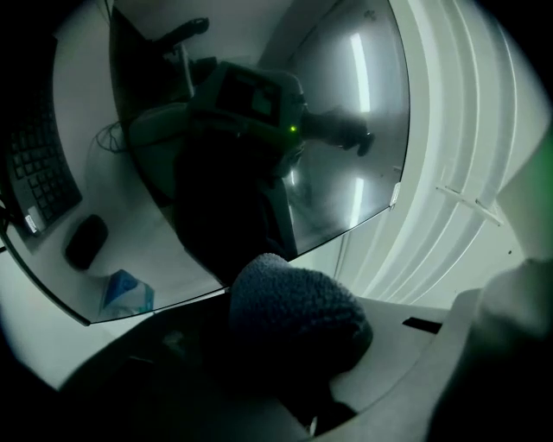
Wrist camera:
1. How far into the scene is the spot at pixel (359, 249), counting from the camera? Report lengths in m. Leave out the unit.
0.903
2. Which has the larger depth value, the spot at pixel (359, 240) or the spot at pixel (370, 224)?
spot at pixel (359, 240)
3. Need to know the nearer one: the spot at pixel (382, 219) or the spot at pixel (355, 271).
spot at pixel (382, 219)
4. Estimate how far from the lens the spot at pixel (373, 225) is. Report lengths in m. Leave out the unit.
0.714
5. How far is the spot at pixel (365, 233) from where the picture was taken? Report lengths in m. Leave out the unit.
0.794
